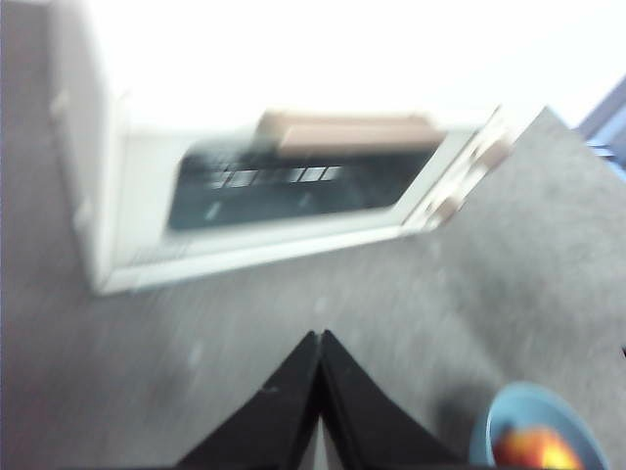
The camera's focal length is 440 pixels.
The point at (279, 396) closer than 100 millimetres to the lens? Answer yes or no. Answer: yes
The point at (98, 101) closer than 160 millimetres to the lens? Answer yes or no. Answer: no
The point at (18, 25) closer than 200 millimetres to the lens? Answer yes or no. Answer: no
